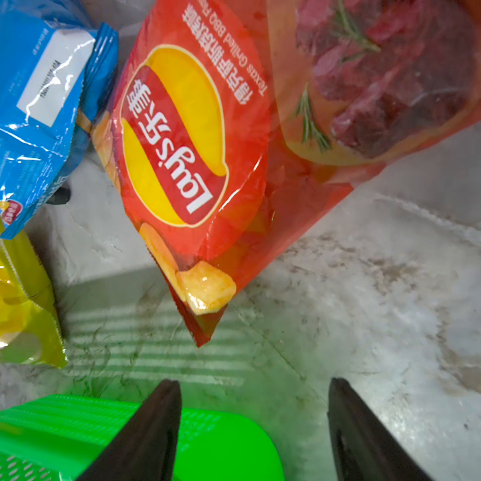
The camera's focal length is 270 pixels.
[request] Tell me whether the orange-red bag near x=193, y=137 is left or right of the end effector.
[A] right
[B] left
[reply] [B] left
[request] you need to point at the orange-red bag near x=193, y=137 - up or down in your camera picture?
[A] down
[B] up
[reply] [B] up
